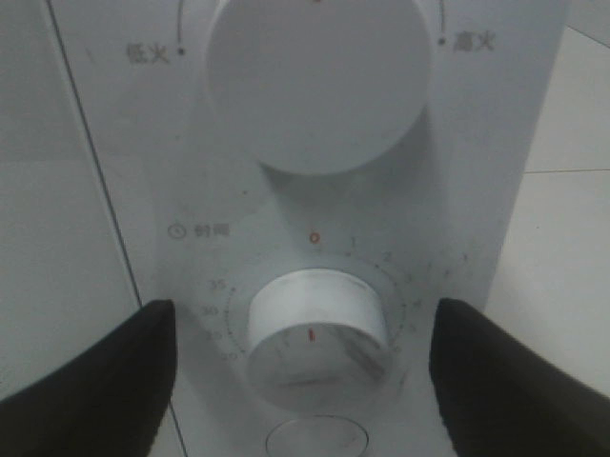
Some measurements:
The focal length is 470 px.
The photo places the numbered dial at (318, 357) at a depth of 4.5 in.
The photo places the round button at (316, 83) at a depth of 3.0 in.
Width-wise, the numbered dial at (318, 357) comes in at 1.3 in.
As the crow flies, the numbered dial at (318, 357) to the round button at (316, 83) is 2.7 in.
